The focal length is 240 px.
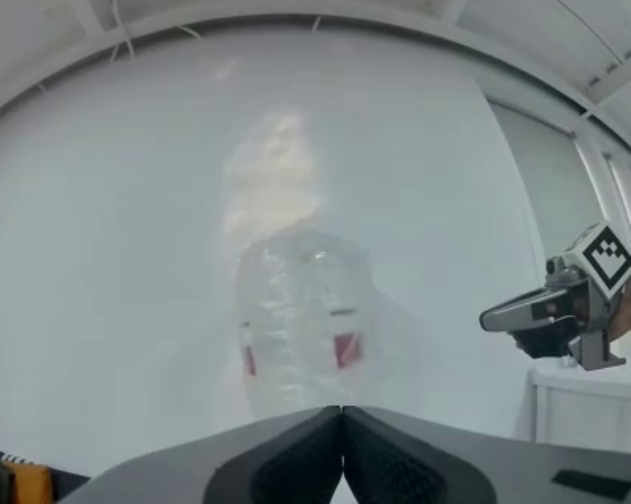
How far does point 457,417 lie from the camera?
575 mm

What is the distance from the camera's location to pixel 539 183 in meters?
1.058

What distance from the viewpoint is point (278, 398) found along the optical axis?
35.1 cm

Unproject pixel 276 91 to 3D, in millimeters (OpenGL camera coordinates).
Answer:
(-163, 645, -893)

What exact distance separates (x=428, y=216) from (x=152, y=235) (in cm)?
89.7

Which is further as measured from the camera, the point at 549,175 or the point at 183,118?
the point at 549,175

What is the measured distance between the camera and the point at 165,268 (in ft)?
2.180

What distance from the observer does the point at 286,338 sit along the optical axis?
0.357m

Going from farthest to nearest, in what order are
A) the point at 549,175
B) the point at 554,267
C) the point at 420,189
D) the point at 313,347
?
the point at 549,175, the point at 420,189, the point at 313,347, the point at 554,267

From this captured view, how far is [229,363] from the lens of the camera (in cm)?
59.9

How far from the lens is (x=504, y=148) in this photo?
936 millimetres

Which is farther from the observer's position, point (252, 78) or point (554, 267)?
point (252, 78)

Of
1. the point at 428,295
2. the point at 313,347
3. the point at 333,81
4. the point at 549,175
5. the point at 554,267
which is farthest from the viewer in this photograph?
the point at 549,175

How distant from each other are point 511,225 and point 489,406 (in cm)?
71.8

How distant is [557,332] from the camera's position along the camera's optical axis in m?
0.174

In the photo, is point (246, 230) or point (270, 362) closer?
point (270, 362)

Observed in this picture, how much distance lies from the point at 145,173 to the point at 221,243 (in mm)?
406

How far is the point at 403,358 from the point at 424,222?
45.5 cm

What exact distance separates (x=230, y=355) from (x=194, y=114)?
0.870 m

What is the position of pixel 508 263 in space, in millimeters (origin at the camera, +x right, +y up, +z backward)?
(732, -23, -749)

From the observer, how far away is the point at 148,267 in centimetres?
66.0

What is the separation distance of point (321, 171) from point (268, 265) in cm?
48.8

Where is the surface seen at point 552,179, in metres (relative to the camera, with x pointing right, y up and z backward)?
(1.459, 0.523, -1.091)
